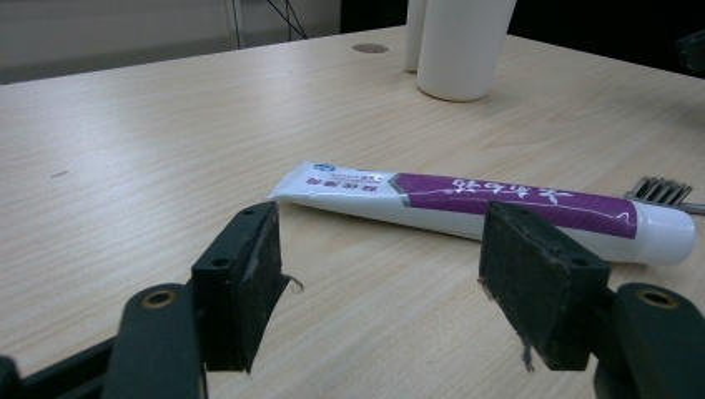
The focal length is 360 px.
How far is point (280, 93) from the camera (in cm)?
33.4
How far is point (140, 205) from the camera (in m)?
0.198
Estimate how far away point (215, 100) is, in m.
0.317
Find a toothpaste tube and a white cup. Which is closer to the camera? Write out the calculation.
Toothpaste tube: pixel (632, 231), depth ~ 15.6 cm
White cup: pixel (466, 24), depth ~ 29.0 cm
Compare the depths: 15.6 < 29.0
Closer: toothpaste tube
